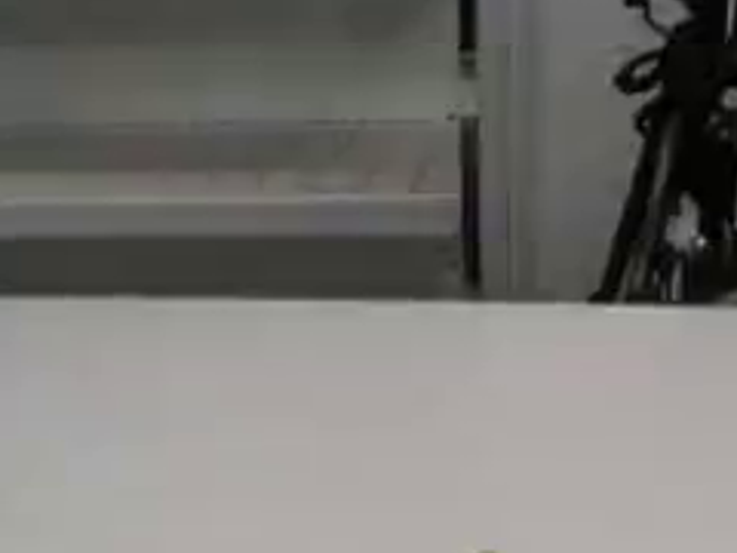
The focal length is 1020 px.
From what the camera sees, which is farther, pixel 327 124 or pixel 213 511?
pixel 327 124

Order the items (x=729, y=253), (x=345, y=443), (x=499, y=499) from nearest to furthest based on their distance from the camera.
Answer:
1. (x=499, y=499)
2. (x=345, y=443)
3. (x=729, y=253)

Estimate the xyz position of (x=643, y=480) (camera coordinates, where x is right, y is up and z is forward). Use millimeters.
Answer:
(111, -82, 396)

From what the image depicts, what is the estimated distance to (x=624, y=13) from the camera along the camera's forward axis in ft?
4.771

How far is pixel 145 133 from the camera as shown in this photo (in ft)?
4.689

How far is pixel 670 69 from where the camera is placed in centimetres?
107.0

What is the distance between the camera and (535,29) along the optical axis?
57.73 inches

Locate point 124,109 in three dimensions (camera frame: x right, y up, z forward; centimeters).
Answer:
(-33.6, 22.9, 149.4)

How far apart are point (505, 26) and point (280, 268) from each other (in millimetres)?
461

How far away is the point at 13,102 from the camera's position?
1.521 meters

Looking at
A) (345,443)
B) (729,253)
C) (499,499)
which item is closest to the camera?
(499,499)

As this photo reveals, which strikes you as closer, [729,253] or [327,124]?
[729,253]

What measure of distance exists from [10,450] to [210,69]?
105.0 cm

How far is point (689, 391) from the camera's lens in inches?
18.49

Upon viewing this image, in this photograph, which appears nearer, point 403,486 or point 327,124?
point 403,486

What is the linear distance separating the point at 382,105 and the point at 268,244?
0.828 ft

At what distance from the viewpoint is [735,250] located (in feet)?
3.493

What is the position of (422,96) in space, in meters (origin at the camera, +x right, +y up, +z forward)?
(0.077, 0.238, 1.403)

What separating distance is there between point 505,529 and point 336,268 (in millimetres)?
1113

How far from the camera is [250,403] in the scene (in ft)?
1.606

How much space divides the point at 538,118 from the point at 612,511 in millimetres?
1178

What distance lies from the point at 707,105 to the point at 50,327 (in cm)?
67.2

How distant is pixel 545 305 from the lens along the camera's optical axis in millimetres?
582
